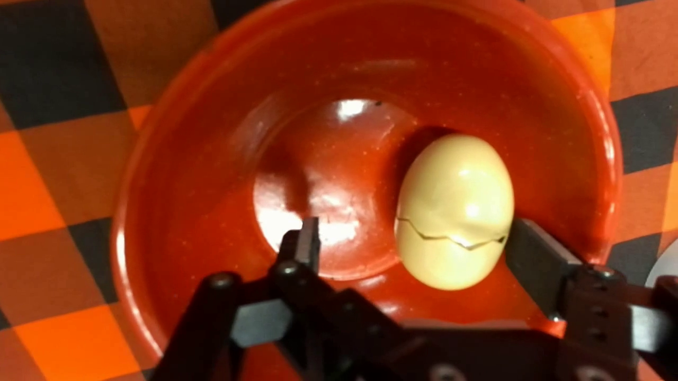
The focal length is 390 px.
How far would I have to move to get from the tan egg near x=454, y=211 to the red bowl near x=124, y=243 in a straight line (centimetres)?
around 11.1 centimetres
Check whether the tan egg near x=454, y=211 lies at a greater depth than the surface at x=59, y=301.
nope
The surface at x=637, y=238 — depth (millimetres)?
around 216 millimetres
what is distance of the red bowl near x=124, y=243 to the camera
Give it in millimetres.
around 122 millimetres
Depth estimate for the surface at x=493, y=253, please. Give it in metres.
around 0.146 metres
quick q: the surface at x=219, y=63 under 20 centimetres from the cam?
yep
